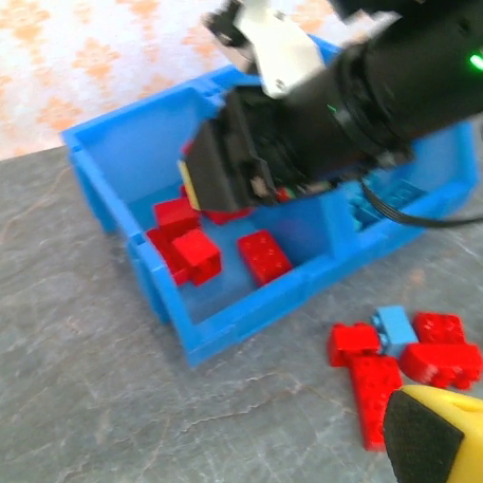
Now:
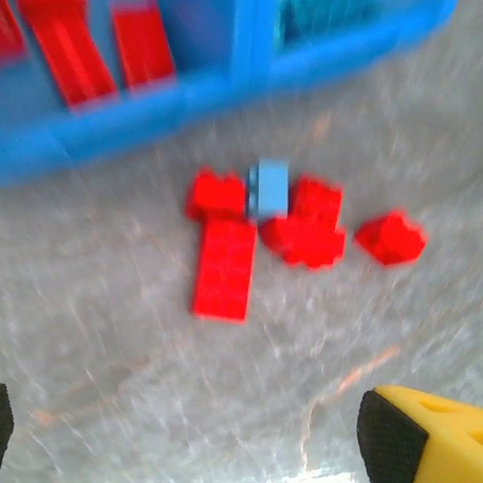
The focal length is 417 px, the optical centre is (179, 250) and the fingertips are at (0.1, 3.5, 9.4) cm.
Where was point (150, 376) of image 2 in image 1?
out of view
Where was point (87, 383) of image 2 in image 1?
out of view
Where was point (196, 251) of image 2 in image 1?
[351, 391]
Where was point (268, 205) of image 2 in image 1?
[399, 340]
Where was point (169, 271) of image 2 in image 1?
[334, 413]
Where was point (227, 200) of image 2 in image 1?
[363, 342]
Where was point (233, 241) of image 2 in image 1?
[380, 376]
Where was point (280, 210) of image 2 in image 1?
[411, 341]
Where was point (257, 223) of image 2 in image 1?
[395, 357]
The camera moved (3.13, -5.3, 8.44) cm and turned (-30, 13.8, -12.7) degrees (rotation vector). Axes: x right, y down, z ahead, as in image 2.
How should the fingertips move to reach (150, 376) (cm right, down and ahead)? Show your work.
In image 1: out of view, so can't triangulate
Depth by eye ≈ 25.6 cm
Right of the camera = (x − centre x) × depth / focal length = (150 − 179) × 25.6 / 417 = -1.8 cm
Down from the camera = (y − centre y) × depth / focal length = (376 − 250) × 25.6 / 417 = 7.7 cm
From the fingertips = (right, down, depth) − fingertips = (-1.8, 7.7, 25.6) − (0.1, 3.5, 9.4) = (-1.9, 4.2, 16.2) cm
Would the fingertips close on that exact spot? no
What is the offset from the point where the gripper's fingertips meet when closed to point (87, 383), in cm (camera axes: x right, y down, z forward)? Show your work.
In image 1: out of view, so can't triangulate
Depth by eye ≈ 24.8 cm
Right of the camera = (x − centre x) × depth / focal length = (87 − 179) × 24.8 / 417 = -5.5 cm
Down from the camera = (y − centre y) × depth / focal length = (383 − 250) × 24.8 / 417 = 7.9 cm
From the fingertips = (right, down, depth) − fingertips = (-5.5, 7.9, 24.8) − (0.1, 3.5, 9.4) = (-5.6, 4.4, 15.4) cm
Would the fingertips close on that exact spot? no
